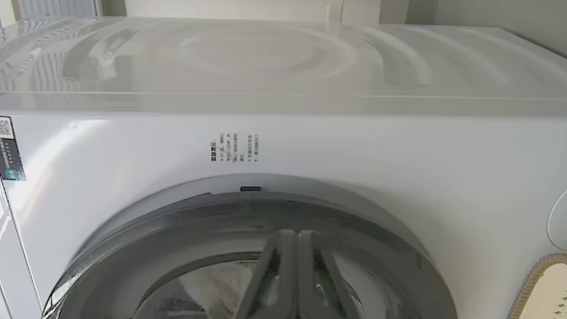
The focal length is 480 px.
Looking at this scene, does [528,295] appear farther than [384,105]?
Yes

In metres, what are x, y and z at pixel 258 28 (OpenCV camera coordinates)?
(-0.035, -0.190, 0.693)

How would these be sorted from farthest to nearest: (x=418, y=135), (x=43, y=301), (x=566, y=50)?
(x=566, y=50)
(x=43, y=301)
(x=418, y=135)

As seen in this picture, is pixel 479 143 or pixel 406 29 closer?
pixel 479 143

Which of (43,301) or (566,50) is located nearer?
(43,301)

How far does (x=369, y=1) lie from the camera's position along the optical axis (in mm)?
1163

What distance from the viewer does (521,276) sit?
20.99 inches

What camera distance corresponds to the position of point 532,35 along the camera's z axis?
2.390 ft

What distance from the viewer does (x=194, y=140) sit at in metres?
0.428

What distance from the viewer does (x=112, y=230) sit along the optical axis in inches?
17.31

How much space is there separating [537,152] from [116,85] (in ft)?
1.370

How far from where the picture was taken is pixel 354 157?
44.6 cm

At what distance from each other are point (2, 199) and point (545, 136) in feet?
1.711

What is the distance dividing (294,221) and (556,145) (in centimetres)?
26.5

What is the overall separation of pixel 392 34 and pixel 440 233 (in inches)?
12.74

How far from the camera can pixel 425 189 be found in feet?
1.539

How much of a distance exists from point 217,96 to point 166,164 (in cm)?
8.0

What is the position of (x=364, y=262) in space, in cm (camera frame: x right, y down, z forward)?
(7.7, 9.8, 44.8)

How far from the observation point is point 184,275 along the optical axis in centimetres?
48.8

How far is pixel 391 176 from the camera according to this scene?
0.460m

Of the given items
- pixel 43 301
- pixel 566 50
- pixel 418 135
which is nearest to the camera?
pixel 418 135

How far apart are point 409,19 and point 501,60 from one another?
483mm

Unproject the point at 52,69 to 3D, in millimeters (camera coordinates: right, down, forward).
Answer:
(-244, -95, 503)
